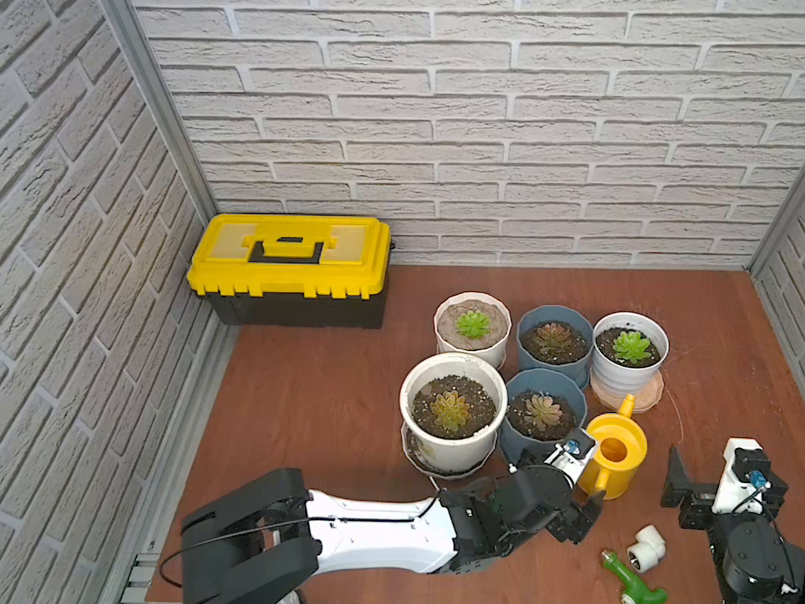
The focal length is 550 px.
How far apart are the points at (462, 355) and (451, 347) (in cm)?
4.0
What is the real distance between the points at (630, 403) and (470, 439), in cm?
28.5
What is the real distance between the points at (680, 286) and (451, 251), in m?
0.521
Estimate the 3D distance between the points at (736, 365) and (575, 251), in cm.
40.9
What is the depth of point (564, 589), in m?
0.817
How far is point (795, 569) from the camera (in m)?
0.524
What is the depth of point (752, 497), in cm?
58.3
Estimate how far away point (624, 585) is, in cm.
81.5
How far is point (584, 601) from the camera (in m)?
0.806
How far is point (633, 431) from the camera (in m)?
0.843
